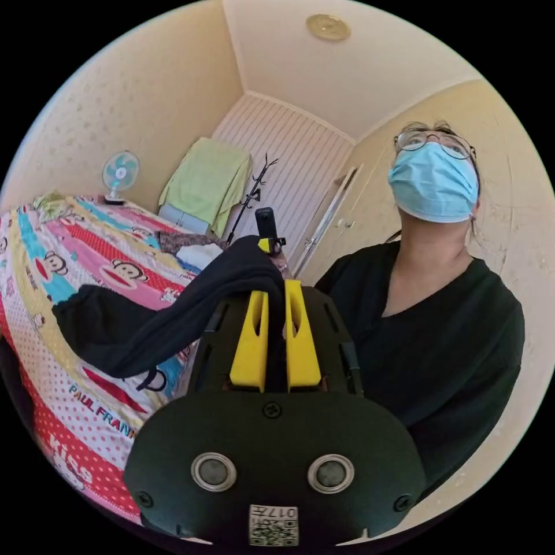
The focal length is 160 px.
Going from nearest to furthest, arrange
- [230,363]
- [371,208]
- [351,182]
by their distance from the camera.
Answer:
[230,363], [371,208], [351,182]

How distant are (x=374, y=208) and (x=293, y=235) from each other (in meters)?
1.536

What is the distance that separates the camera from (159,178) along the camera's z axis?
4.704 feet

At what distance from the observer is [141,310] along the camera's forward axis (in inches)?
16.10

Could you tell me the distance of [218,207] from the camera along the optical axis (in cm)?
187.5

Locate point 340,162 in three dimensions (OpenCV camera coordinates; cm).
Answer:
(93.1, -188.7, 203.6)

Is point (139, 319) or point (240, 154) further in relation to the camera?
point (240, 154)

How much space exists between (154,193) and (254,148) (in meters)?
1.512

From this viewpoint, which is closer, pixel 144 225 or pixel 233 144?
pixel 144 225

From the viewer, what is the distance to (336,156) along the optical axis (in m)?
1.991

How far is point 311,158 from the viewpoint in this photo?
78.57 inches

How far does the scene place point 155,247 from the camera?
739mm

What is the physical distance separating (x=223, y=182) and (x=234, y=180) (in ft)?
0.484

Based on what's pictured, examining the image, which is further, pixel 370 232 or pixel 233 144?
pixel 233 144

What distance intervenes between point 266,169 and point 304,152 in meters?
0.648

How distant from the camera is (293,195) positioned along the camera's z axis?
7.199ft

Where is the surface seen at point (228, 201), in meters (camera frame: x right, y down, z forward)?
(-0.697, -1.084, 1.936)

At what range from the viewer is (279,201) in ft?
7.251

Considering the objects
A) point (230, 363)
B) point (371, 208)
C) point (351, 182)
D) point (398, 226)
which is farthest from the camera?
point (351, 182)

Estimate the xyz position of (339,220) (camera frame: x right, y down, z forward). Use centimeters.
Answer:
(56.9, -60.7, 144.7)

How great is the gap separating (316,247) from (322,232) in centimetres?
20.4

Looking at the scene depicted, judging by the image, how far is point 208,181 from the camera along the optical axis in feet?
5.654

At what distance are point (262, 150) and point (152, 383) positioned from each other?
8.841 ft
